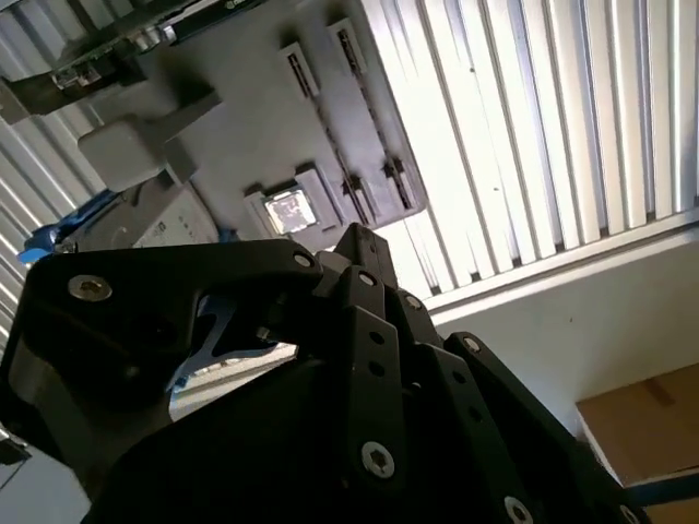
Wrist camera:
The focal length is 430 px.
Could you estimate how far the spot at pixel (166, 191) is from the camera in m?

0.310 m

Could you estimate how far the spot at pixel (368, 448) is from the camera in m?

0.063 m

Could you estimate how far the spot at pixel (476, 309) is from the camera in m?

0.426 m

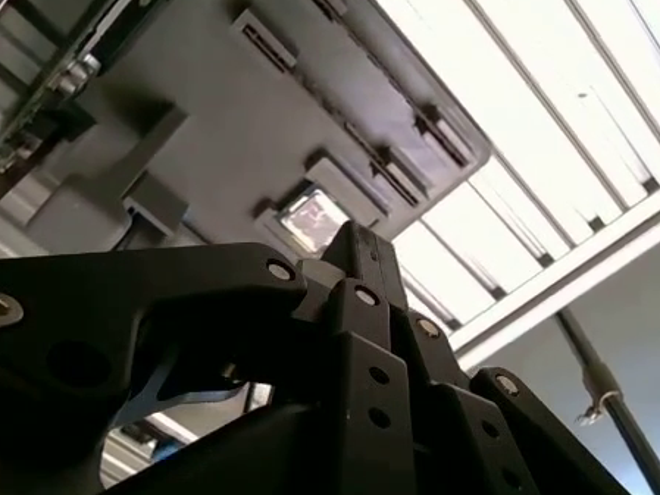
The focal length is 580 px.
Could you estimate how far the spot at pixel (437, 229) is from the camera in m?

0.382 m

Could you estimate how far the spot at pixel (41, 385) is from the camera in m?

0.066 m

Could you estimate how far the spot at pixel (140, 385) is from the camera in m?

0.091 m

